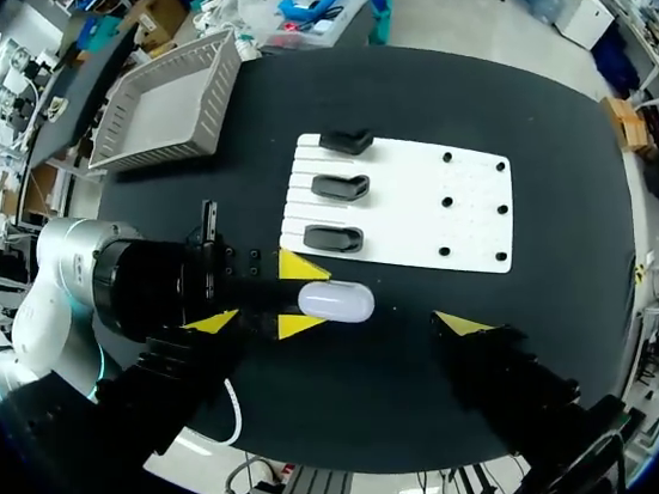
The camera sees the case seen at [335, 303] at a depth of 15.0 centimetres.
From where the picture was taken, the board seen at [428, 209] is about 29.6 centimetres away.
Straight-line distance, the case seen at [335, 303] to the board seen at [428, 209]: 19.6 centimetres.
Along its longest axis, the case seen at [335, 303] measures 4.9 centimetres.
